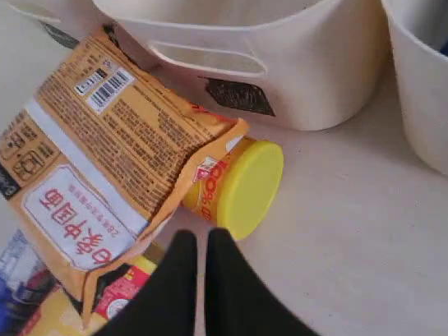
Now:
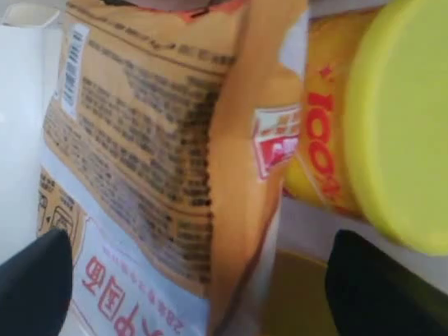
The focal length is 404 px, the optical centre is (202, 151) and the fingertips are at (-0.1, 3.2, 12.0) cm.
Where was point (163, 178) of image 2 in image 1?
[159, 165]
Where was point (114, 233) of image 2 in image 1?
[94, 180]
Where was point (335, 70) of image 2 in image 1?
[231, 155]
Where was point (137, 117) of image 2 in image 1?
[155, 135]
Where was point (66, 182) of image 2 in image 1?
[59, 141]
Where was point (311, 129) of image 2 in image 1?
[212, 172]
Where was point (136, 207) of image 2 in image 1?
[131, 171]
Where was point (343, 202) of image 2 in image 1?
[209, 206]
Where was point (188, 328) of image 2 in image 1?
[122, 234]
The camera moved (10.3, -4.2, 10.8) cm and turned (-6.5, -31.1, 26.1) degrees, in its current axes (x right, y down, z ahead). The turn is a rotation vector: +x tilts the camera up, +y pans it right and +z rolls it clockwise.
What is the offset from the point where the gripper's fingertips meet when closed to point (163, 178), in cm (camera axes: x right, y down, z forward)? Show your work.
Match in image 1: (159, 165)
Lens distortion: small
With the camera's turn undone = (159, 165) rotated by (6.5, 31.1, -26.1) degrees = (383, 84)
Parallax in x = 383 − 163 = 220 px
Pixels from centre = 383 − 202 = 181 px
Depth = (focal length × move right − pixels from centre × move ahead) ÷ parallax = (404 × 10.3 − 181 × 10.8) ÷ 220 = (4161.2 − 1954.8) ÷ 220 = 2206.4 ÷ 220 = 10.0 cm
Right of the camera = (x − centre x) × depth ÷ focal length = (163 − 202) × 10.0 ÷ 404 = -1.0 cm
Down from the camera = (y − centre y) × depth ÷ focal length = (178 − 151) × 10.0 ÷ 404 = 0.7 cm
Offset = (right, down, depth) − fingertips = (-1.0, 0.7, 10.0) − (-0.1, 3.2, 12.0) = (-0.9, -2.5, -2.0) cm
Between the fingers? no
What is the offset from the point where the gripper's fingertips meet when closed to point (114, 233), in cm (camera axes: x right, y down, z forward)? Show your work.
Match in image 1: (94, 180)
Lens distortion: small
With the camera's turn undone = (94, 180) rotated by (6.5, 31.1, -26.1) degrees = (325, 129)
Parallax in x = 325 − 114 = 211 px
Pixels from centre = 325 − 202 = 123 px
Depth = (focal length × move right − pixels from centre × move ahead) ÷ parallax = (404 × 10.3 − 123 × 10.8) ÷ 211 = (4161.2 − 1328.4) ÷ 211 = 2832.8 ÷ 211 = 13.4 cm
Right of the camera = (x − centre x) × depth ÷ focal length = (114 − 202) × 13.4 ÷ 404 = -2.9 cm
Down from the camera = (y − centre y) × depth ÷ focal length = (233 − 151) × 13.4 ÷ 404 = 2.7 cm
Offset = (right, down, depth) − fingertips = (-2.9, 2.7, 13.4) − (-0.1, 3.2, 12.0) = (-2.8, -0.5, 1.4) cm
Between the fingers? maybe
